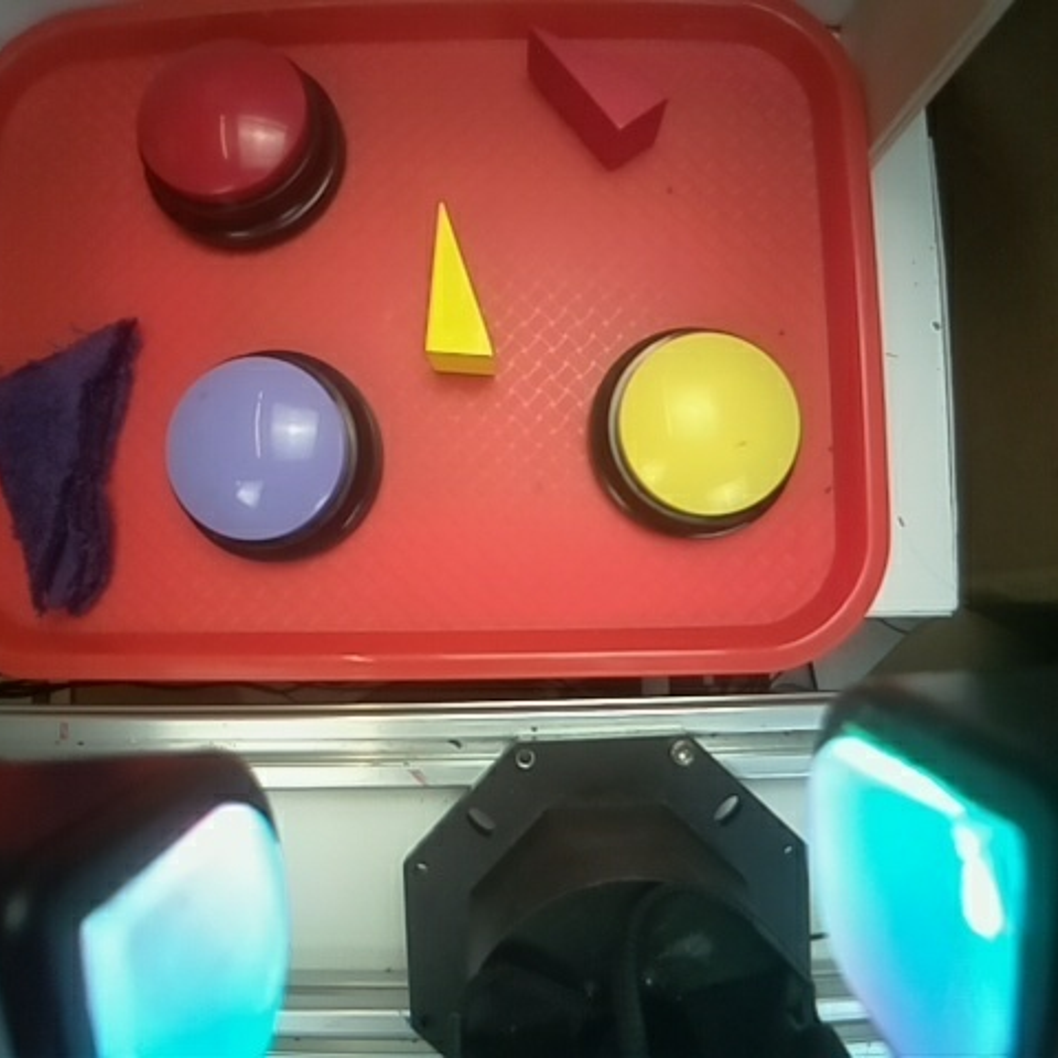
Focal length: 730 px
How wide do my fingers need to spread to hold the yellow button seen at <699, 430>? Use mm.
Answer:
approximately 74 mm
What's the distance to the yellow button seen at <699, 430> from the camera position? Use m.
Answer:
approximately 0.281 m
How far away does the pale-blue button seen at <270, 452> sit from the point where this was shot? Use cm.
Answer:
approximately 27.5 cm
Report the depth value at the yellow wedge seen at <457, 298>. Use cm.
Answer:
approximately 28.5 cm
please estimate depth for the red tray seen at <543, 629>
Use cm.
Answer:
approximately 30.4 cm
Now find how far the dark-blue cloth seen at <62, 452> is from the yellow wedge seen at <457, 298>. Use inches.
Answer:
approximately 7.0 in
